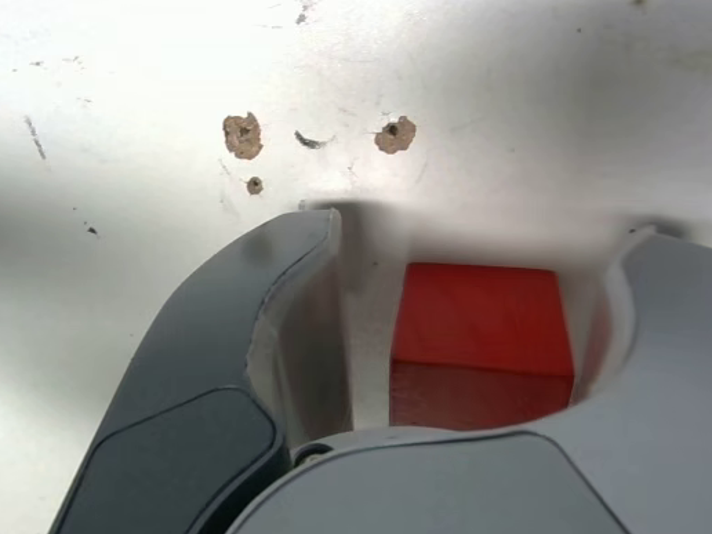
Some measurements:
### At what distance from the camera does the point at x=58, y=213 appear, in millimetres?
I'd estimate 165 mm.

### Give the pixel coordinates of a red cube.
x=483, y=345

